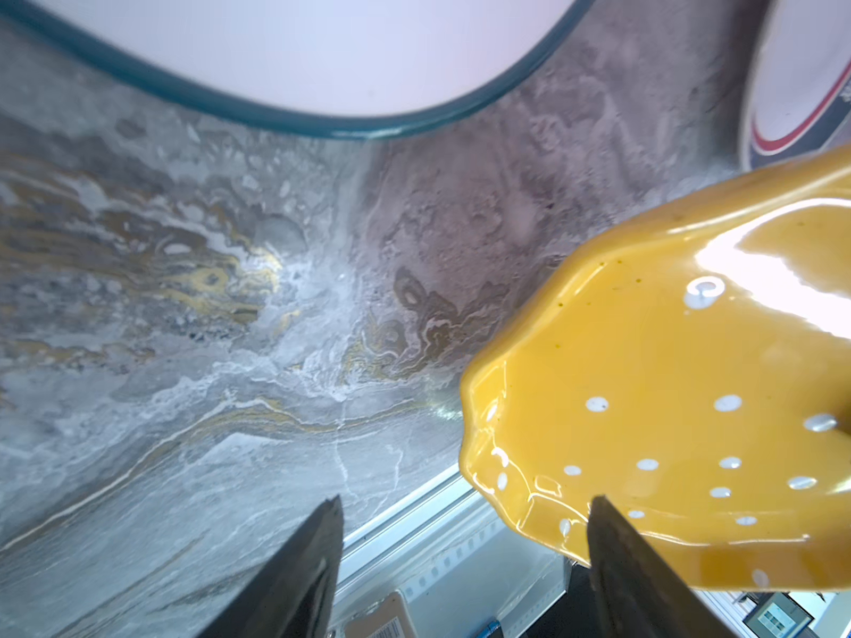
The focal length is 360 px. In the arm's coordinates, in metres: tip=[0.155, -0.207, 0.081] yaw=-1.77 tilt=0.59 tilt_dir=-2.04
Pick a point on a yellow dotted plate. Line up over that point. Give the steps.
Yellow dotted plate: at (758, 326)
Spot straight below the gripper: (370, 357)
Error right in the picture ≈ 0.089 m
Error up in the picture ≈ 0.033 m
Picture right, in the arm's axes = (cos(yaw), sin(yaw)) = (cos(-1.77), sin(-1.77)) = (-0.198, -0.980)
Picture up, in the arm's axes = (-sin(yaw), cos(yaw)) = (0.980, -0.198)
Move = error right · picture right + error up · picture up = 0.089 · (-0.198, -0.980) + 0.033 · (0.980, -0.198) = (0.015, -0.094) m
Target = tip + move = (0.155, -0.207) + (0.015, -0.094) = (0.170, -0.301) m
Length of the move = √(0.015² + (-0.094)²) = 0.095 m
Lined up already (within 0.02 m)? 0.095 ≥ 0.02, so no
